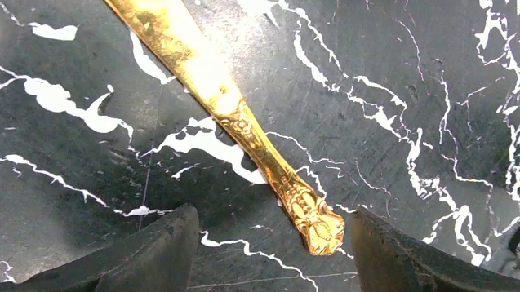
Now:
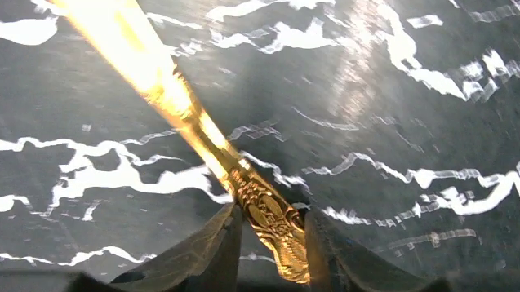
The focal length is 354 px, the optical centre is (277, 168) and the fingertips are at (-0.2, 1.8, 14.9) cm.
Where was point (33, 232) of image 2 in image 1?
[114, 167]
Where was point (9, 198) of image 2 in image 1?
[115, 122]
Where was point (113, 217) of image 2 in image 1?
[198, 184]
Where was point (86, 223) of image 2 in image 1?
[171, 180]
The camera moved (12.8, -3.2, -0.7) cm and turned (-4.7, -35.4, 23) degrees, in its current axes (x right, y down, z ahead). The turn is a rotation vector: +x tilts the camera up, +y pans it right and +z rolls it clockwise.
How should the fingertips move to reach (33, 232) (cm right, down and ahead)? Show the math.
Same point in image 1: (114, 167)
Lens distortion: small
With the camera's turn undone = (114, 167) rotated by (4.7, 35.4, -23) degrees = (344, 155)
Shift in x = 344 - 33 = 311 px
Pixels from centre = 344 - 277 = 67 px
Depth = (focal length * move right - pixels from centre * move ahead) / shift = (354 * 12.8 - 67 * (-0.7)) / 311 = (4531.2 - (-46.9)) / 311 = 4578.1 / 311 = 14.7 cm
Right of the camera: about -10.3 cm
Down from the camera: about 2.7 cm
From the fingertips = (right, down, depth) - fingertips = (-10.3, 2.7, 14.7) - (-0.2, 1.8, 14.9) = (-10.1, 0.9, -0.2) cm
If I closed now, would that point be between the fingertips? no
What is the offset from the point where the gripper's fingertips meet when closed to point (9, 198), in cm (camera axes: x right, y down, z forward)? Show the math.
Same point in image 1: (115, 122)
Lens distortion: small
With the camera's turn undone = (115, 122) rotated by (4.7, 35.4, -23) degrees = (328, 117)
Shift in x = 328 - 9 = 319 px
Pixels from centre = 328 - 277 = 51 px
Depth = (focal length * move right - pixels from centre * move ahead) / shift = (354 * 12.8 - 51 * (-0.7)) / 319 = (4531.2 - (-35.7)) / 319 = 4566.9 / 319 = 14.3 cm
Right of the camera: about -11.0 cm
Down from the camera: about 1.3 cm
From the fingertips = (right, down, depth) - fingertips = (-11.0, 1.3, 14.3) - (-0.2, 1.8, 14.9) = (-10.8, -0.5, -0.6) cm
If I closed now, would that point be between the fingertips? no
